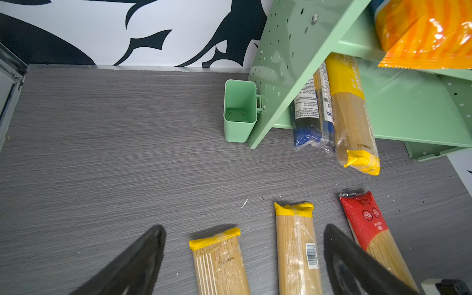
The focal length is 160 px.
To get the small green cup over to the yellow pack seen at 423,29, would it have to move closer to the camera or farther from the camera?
closer

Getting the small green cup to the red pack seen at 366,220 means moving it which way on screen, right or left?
right

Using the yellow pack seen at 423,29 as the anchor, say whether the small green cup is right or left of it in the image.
left

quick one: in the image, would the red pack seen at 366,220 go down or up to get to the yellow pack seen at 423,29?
up

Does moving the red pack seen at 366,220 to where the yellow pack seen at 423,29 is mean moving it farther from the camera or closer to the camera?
closer

